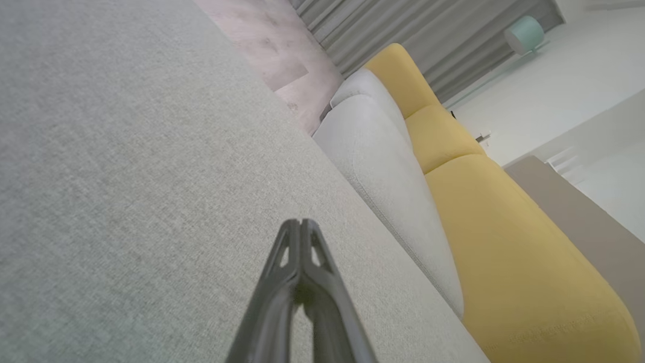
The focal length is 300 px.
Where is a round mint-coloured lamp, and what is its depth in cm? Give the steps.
Pixel: (525, 33)
Edges: (514, 22), (536, 49)
Span in pixels = √((536 − 514)² + (49 − 22)²) = 35 px
Real span ≈ 30.6 cm
Depth = focal length × real span ÷ span in pixels = 300 × 30.6 ÷ 35 = 262.3 cm
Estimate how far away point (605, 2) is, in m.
2.375
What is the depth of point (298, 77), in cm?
193.4
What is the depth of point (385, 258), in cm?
36.8
